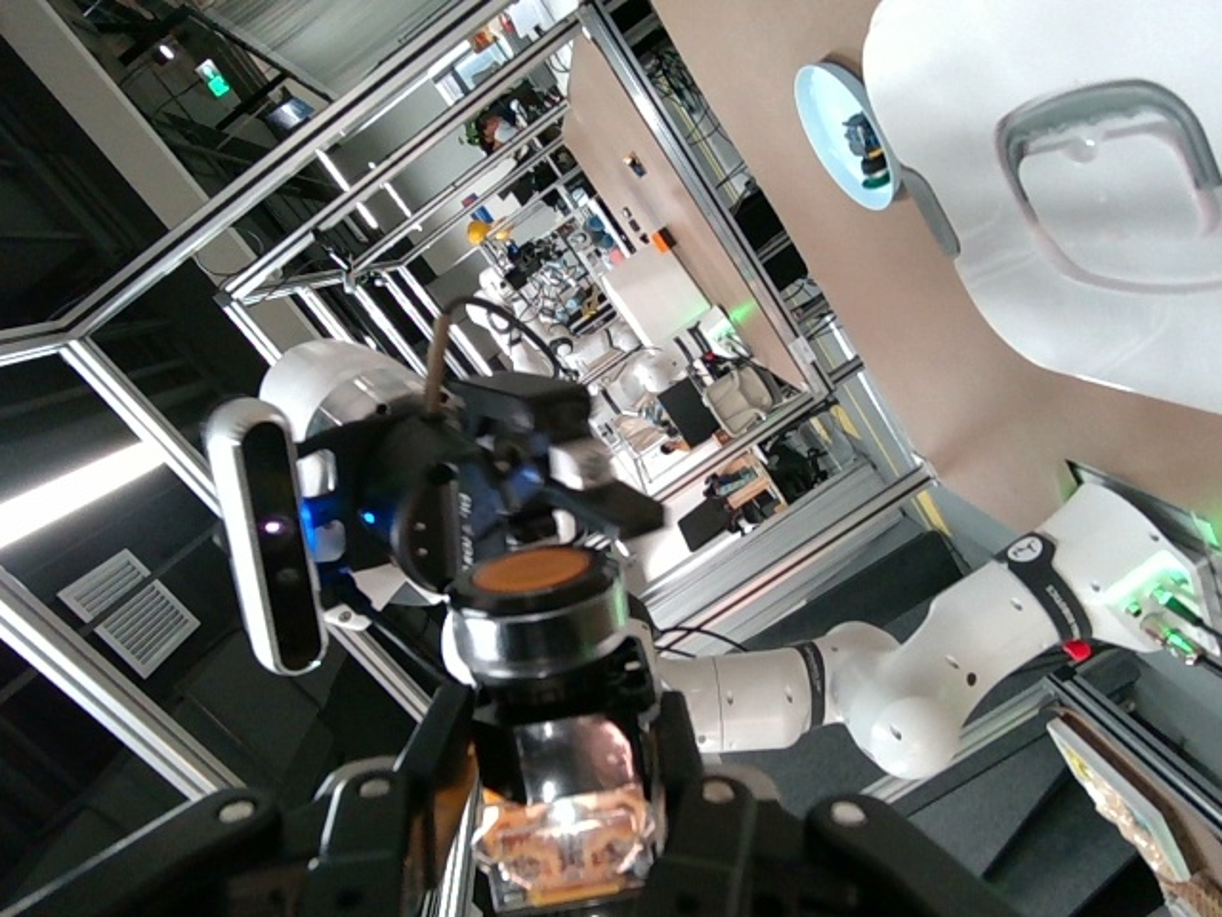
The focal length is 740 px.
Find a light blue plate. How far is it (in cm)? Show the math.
Location: (829, 94)
Endpoints: (815, 66), (879, 209)
Size in the image = √((879 − 815)² + (209 − 66)²) = 157 px
Actual size ≈ 17.6 cm
Distance from the camera = focal length × actual size ÷ size in the image = 740 × 17.6 ÷ 157 = 83.0 cm
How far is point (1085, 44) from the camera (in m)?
0.27
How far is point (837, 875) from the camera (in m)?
0.10
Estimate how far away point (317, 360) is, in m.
0.37
